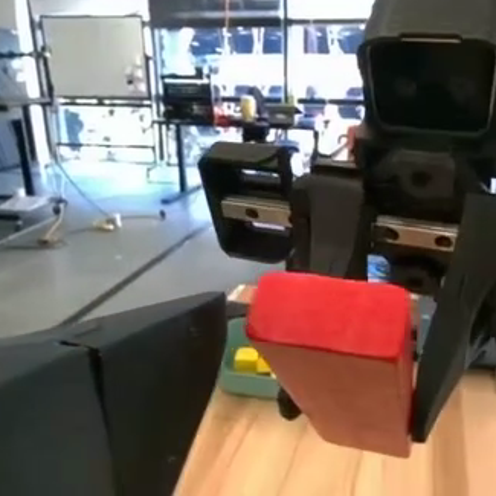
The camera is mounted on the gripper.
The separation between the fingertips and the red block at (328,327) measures 0.7 in.
